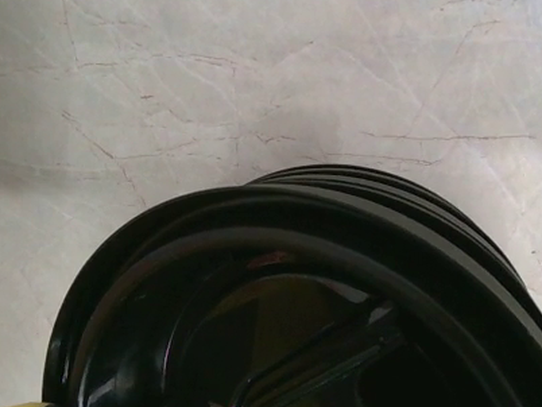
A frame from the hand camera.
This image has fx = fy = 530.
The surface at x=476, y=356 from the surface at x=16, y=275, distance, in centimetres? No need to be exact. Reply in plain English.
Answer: That's roughly 12 centimetres.
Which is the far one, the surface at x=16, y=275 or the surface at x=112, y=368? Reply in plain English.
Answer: The surface at x=16, y=275 is deeper.
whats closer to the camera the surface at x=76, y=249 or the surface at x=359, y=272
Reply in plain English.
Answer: The surface at x=359, y=272, it seems.
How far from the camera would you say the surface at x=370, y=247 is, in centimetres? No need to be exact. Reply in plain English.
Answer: I'd say 8 centimetres.
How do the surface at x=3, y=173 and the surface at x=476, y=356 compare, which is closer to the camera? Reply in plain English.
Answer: The nearer one is the surface at x=476, y=356.
